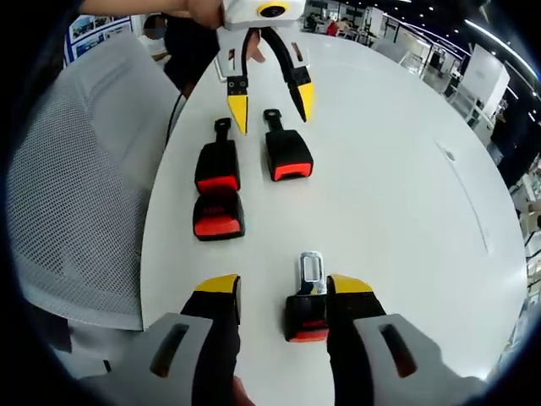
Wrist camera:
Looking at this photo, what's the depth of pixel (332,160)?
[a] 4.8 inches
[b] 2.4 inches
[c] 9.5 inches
[c]
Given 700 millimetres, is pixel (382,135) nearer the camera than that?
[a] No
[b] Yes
[b]
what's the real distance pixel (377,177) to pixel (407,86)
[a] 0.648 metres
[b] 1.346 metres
[a]
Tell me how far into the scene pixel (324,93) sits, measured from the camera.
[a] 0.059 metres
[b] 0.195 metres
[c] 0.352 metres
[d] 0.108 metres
[c]
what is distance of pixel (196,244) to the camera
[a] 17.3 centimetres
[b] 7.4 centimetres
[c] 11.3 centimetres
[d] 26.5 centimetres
[a]
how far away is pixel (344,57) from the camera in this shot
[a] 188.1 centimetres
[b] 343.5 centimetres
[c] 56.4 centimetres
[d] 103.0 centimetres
[c]
